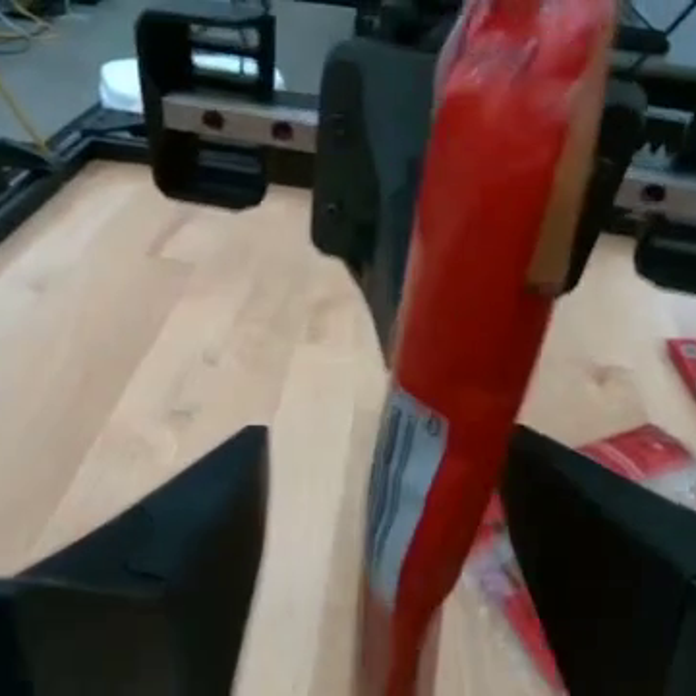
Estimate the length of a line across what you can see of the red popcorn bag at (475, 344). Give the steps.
Actual span ≈ 1.6 cm
Opposite edges: (398, 332), (536, 355)
Span in pixels = sqrt((536 - 398)^2 + (355 - 332)^2) = 140 px
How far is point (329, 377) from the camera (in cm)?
40.7
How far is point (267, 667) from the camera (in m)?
0.265
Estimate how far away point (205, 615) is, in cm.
7.1
